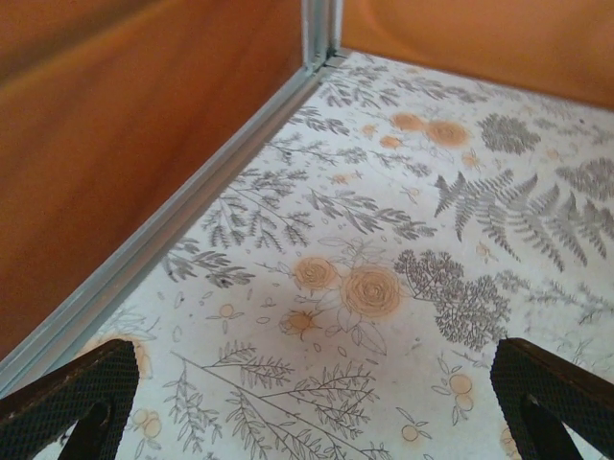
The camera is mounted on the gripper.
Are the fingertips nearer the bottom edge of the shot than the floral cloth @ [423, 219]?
Yes.

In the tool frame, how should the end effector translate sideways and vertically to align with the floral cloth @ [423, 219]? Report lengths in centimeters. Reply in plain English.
The alignment correction needed for the floral cloth @ [423, 219] in the end effector's frame is 8.8 cm right and 5.3 cm down.

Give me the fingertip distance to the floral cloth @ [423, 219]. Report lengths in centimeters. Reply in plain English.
Measured at the fingertips, my distance to the floral cloth is 22.4 cm.

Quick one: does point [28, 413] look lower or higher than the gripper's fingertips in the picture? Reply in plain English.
Point [28, 413] is lower in the picture.

